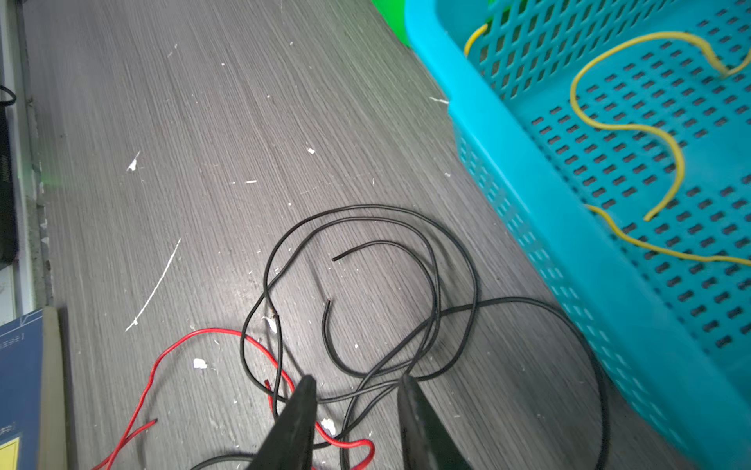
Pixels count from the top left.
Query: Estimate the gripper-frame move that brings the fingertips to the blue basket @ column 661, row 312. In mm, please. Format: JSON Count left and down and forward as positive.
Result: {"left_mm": -81, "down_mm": -39, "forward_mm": -7}
